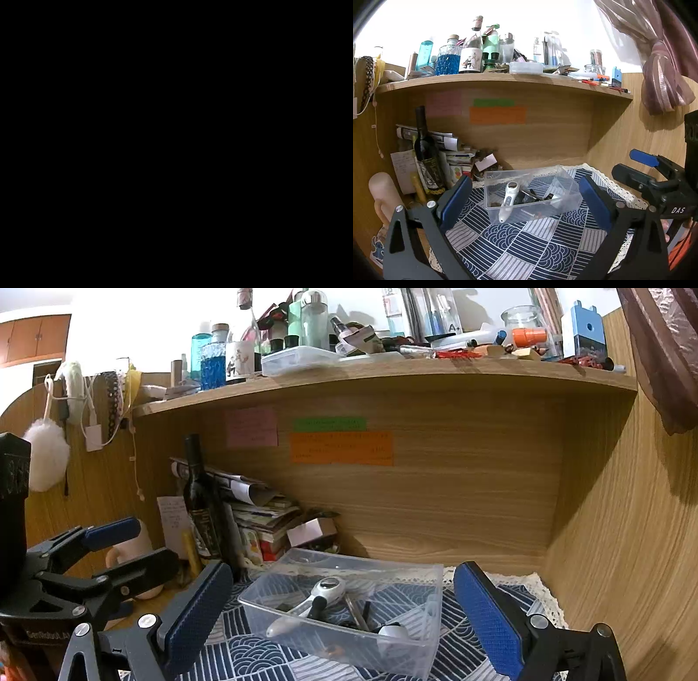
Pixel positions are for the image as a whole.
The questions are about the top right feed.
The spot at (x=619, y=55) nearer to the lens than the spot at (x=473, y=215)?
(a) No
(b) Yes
(a)
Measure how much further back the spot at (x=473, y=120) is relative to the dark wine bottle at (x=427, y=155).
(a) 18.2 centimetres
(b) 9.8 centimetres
(a)
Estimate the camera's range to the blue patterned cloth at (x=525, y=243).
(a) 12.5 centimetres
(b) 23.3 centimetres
(b)
